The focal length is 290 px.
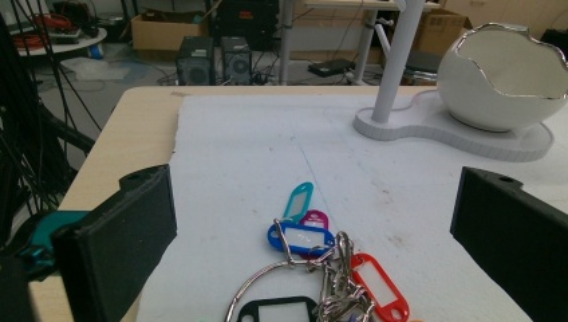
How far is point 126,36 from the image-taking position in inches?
100.71

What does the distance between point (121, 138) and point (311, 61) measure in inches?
92.76

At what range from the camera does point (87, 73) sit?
6.621 feet

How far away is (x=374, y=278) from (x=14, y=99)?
1.113m

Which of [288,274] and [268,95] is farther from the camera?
[268,95]

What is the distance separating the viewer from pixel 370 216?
0.790ft

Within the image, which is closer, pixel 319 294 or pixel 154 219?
pixel 154 219

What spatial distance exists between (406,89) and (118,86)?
1.929 metres

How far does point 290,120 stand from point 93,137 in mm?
1448

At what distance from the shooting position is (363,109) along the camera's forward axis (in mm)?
371

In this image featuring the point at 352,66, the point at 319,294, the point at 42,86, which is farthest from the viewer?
the point at 352,66

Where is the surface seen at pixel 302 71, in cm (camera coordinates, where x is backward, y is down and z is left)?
(-232.4, -71.2, -14.3)

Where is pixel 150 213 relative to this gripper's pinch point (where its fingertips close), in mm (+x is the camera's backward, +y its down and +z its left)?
(34, 7, 46)

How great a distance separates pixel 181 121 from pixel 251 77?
55.67 inches

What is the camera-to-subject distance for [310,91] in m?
0.483

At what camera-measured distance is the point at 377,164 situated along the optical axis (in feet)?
0.988

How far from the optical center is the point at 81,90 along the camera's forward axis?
5.938 ft

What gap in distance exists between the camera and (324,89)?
500 mm

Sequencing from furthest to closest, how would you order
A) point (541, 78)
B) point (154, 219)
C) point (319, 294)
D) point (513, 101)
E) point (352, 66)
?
point (352, 66) → point (541, 78) → point (513, 101) → point (319, 294) → point (154, 219)

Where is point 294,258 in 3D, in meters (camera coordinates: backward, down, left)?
(-0.199, 0.067, -0.007)

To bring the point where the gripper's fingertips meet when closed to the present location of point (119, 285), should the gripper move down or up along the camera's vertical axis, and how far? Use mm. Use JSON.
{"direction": "down", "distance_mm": 20}

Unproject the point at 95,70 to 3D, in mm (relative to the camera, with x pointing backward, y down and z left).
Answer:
(-2070, -649, 1352)

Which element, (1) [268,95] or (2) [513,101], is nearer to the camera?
(2) [513,101]

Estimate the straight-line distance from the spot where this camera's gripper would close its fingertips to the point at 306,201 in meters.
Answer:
0.125

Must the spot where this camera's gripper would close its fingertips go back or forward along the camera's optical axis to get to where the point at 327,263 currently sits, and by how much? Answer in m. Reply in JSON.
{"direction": "forward", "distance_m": 0.080}

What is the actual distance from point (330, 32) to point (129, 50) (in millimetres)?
1697

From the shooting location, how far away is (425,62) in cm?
128.9
